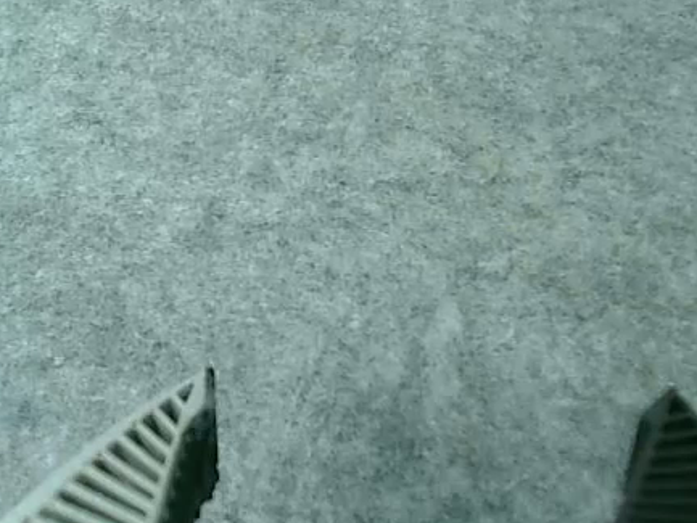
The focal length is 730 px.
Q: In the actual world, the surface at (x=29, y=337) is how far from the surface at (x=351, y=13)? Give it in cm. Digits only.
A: 15.4
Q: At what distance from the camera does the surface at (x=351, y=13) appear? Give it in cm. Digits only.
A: 25.8
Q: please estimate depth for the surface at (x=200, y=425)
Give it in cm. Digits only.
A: 10.7
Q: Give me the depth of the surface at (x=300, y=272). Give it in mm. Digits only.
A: 218
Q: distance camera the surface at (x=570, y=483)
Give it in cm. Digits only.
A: 19.6
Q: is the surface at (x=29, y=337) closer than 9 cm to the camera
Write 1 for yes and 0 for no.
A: 0
